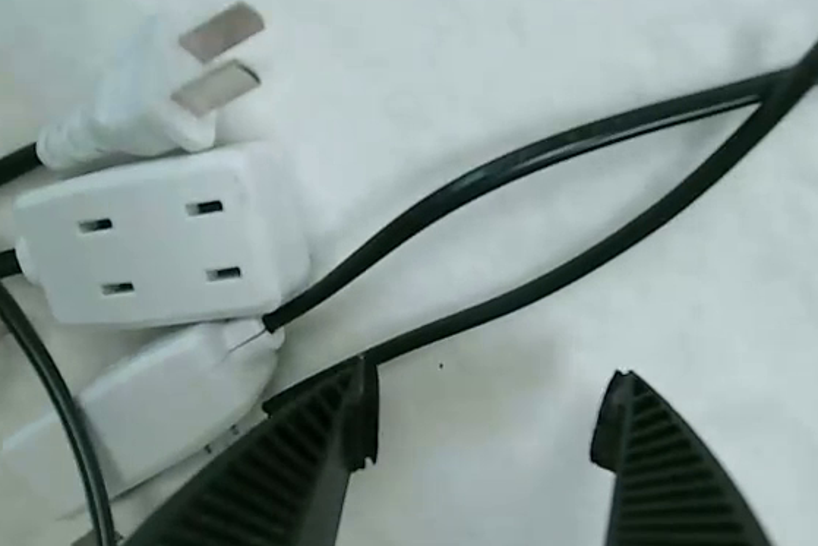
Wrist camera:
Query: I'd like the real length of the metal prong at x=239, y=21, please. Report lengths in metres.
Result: 0.016
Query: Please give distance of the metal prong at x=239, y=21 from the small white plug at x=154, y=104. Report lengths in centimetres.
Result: 2.3
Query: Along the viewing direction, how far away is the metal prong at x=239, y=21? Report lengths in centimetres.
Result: 12.8
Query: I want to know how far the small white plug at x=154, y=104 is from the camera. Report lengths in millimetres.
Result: 127
